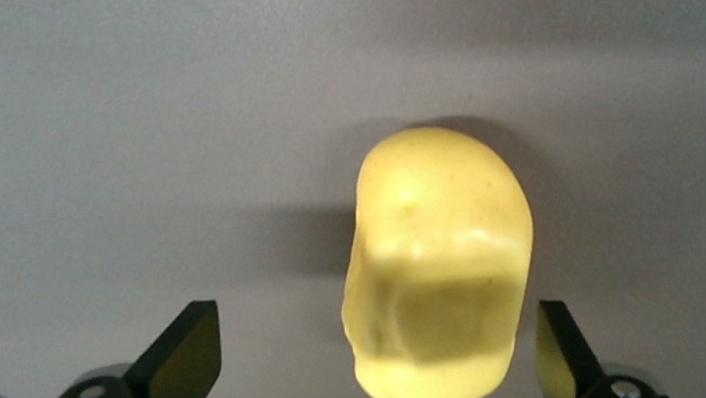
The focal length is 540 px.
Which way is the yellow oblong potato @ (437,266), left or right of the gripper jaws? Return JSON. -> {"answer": "right"}
